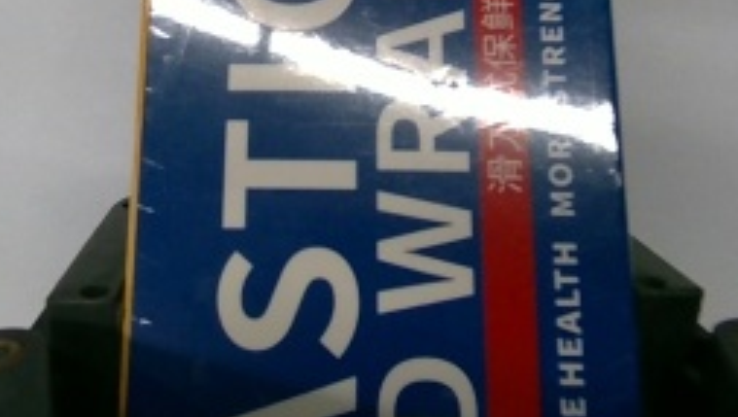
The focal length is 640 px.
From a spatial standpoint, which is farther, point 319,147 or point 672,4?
point 672,4

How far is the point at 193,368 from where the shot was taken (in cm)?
5.9

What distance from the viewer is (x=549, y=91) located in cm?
6.5

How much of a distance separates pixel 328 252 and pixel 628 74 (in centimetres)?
10.6

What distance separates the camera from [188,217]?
6.0 cm

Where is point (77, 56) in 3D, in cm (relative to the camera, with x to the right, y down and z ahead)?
(-6.3, -3.3, 13.0)

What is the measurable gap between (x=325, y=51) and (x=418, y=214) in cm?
1.9

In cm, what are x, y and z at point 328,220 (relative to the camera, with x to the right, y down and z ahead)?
(-0.4, 0.1, 6.2)

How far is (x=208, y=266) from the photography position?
6.0cm

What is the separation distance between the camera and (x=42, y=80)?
128 mm

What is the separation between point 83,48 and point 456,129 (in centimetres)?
10.1

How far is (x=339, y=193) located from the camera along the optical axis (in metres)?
0.062

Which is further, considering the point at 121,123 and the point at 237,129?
the point at 121,123

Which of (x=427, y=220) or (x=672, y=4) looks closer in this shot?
(x=427, y=220)

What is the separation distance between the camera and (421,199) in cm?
6.3

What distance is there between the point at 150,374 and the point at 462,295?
0.031 m

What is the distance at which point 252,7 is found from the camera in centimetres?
6.3

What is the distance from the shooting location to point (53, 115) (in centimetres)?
12.7

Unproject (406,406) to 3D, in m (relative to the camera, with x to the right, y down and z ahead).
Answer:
(0.003, 0.018, 0.060)
